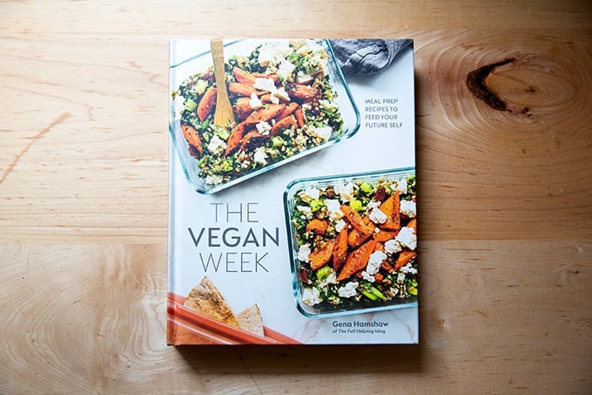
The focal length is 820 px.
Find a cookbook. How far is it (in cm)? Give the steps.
Position in the image: (292, 193)
Edges: (290, 41), (295, 342)
Apparent size = sqrt((295 - 290)^2 + (342 - 41)^2) = 301 px
Actual size: about 23.8 cm
Depth = focal length * actual size / apparent size = 820 * 23.8 / 301 = 64.8 cm
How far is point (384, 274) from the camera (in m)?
0.649
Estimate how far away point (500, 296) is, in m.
0.664
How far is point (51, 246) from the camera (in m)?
0.664
